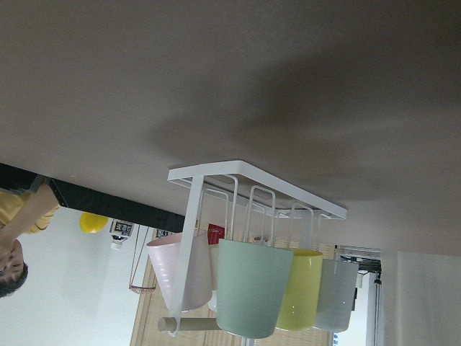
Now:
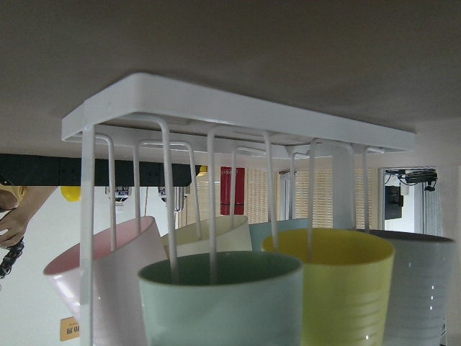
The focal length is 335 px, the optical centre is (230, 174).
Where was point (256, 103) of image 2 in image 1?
[276, 178]
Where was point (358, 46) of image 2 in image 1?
[317, 166]
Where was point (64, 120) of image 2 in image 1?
[172, 170]
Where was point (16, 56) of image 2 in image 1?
[205, 148]
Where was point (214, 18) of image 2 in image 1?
[279, 153]
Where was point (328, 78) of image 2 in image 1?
[306, 174]
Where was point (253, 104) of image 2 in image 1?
[275, 179]
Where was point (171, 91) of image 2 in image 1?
[249, 168]
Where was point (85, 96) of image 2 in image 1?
[203, 163]
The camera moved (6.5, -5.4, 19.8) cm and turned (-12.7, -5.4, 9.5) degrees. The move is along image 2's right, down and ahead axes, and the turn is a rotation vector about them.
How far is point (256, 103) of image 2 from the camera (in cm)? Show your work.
Same point in image 1: (276, 178)
Lens distortion: small
Corrected for the turn = (276, 178) rotated by (12.7, 5.4, -9.5) degrees = (304, 92)
Shift in x = 304 − 256 = 48 px
Pixels from centre = 304 − 230 = 74 px
Depth = (focal length × move right − pixels from centre × move ahead) / shift = (335 × 6.5 − 74 × 19.8) / 48 = (2177.5 − 1465.2) / 48 = 712.3 / 48 = 14.8 cm
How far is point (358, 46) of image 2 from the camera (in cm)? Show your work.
Same point in image 1: (317, 166)
Lens distortion: small
Corrected for the turn = (317, 166) rotated by (12.7, 5.4, -9.5) degrees = (346, 71)
Shift in y = 71 − 46 = 25 px
Pixels from centre = 71 − 174 = -103 px
Depth = (focal length × move down − pixels from centre × move ahead) / shift = (335 × (-5.4) − (-103) × 19.8) / 25 = (-1809 − (-2039.4)) / 25 = 230.4 / 25 = 9.2 cm
